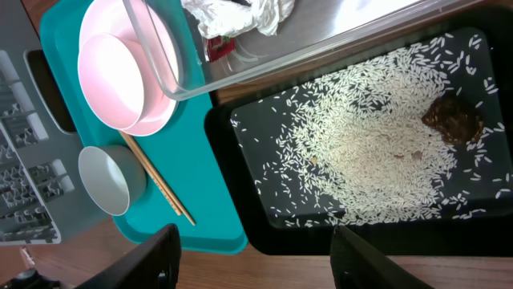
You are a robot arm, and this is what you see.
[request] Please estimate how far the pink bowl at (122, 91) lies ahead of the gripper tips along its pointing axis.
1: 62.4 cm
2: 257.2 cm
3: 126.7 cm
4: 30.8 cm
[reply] 4
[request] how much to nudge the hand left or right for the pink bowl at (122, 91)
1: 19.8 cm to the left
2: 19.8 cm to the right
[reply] 1
